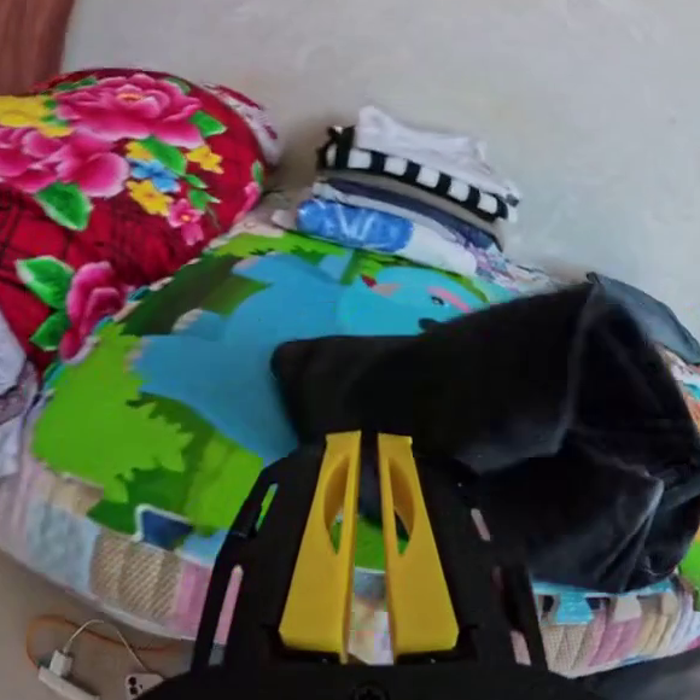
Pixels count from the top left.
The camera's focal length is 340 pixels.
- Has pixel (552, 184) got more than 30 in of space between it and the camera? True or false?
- True.
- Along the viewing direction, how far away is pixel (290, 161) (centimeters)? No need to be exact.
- About 105 cm.
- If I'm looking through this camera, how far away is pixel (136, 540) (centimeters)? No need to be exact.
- About 23 cm.
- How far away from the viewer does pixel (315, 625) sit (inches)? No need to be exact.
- About 2 in.
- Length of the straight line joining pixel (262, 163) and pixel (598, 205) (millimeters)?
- About 1069 mm.
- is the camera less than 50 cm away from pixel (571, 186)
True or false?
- False.
